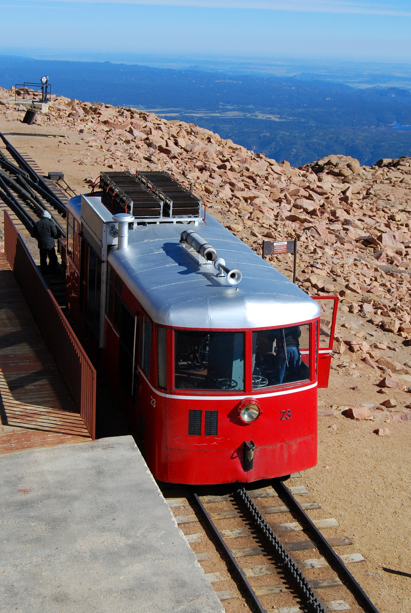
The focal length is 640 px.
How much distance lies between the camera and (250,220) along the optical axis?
24.2 meters

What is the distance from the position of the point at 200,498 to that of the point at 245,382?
79.0 inches

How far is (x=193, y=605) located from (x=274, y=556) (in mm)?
2344

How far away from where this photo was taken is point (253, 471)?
8.21 m

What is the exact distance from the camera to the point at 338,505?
8992 millimetres

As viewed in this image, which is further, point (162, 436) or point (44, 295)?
point (44, 295)

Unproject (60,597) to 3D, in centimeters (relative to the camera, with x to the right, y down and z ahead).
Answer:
(-125, 250, 553)

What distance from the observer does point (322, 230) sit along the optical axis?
24672 millimetres

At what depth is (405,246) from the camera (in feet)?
86.2

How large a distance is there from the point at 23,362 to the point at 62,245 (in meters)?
4.84

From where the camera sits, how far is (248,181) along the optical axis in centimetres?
3016

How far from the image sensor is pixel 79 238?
1184cm

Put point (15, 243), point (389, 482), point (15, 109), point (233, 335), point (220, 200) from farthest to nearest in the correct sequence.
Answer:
point (15, 109)
point (220, 200)
point (15, 243)
point (389, 482)
point (233, 335)

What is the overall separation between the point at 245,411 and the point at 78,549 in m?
2.62

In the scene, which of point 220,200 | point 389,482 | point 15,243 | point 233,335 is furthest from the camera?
point 220,200

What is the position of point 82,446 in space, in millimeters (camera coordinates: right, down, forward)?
(-1521, 1729, 7953)

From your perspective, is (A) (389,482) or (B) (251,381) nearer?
(B) (251,381)

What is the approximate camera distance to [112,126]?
37500 millimetres

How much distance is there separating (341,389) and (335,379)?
0.46 m

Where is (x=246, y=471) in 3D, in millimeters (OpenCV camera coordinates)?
(522, 2091, 8164)

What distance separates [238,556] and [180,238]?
453 centimetres

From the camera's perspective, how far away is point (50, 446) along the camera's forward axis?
26.0 ft

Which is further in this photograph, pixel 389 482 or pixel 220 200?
pixel 220 200
